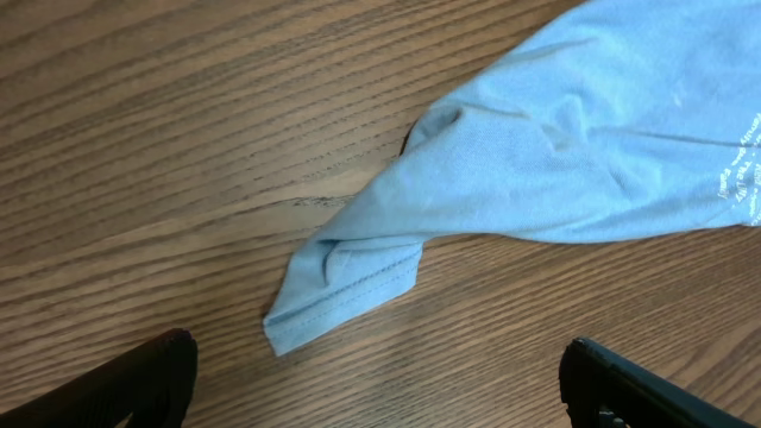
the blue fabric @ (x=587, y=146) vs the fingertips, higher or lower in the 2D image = Higher.
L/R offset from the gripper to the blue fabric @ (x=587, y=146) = Right by 12.2cm.
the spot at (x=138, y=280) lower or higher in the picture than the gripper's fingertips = Higher.
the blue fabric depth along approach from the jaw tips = 15.2cm.
